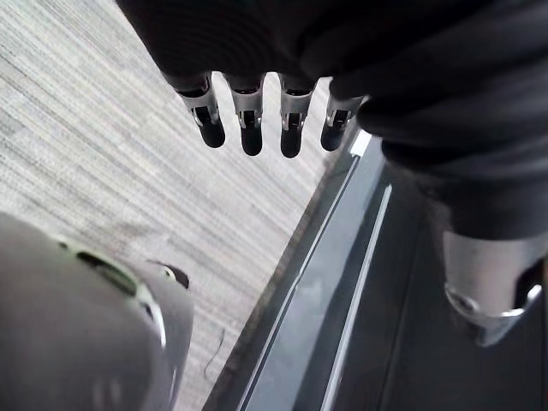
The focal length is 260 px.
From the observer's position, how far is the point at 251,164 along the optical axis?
0.71m

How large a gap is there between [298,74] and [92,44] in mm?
687

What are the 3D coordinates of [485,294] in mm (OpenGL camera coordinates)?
(63, -25, -81)

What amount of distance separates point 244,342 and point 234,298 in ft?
0.33

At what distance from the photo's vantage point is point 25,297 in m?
0.08

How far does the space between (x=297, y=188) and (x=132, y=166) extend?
428mm

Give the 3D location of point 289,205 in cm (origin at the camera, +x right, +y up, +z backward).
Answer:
(2.2, 2.2, -74.9)

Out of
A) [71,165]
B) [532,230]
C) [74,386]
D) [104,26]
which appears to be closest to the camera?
[532,230]

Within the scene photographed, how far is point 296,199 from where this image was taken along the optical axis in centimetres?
76.9

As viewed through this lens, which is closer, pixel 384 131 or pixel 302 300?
pixel 384 131

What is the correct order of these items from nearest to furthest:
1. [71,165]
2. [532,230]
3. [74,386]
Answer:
[532,230]
[74,386]
[71,165]

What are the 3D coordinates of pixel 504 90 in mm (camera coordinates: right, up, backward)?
(39, 21, -45)

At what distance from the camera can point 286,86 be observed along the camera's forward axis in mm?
125

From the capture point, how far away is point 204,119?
0.14 m

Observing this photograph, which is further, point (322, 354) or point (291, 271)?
point (291, 271)

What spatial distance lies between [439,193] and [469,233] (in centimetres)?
1.5

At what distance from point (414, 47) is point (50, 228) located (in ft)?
1.94

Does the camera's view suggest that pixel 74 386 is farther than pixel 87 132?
No

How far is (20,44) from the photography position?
1.577 ft

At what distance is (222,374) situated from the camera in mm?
552

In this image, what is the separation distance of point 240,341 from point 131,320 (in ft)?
1.74

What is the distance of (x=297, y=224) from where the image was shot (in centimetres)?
74.8

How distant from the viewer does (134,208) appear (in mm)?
530
